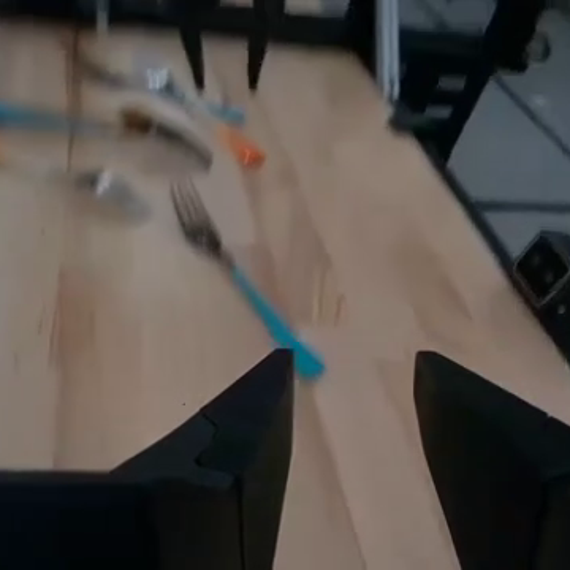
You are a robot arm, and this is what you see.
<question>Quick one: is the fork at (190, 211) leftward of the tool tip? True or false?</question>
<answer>true</answer>
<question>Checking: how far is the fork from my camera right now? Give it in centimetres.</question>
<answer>38.5cm</answer>
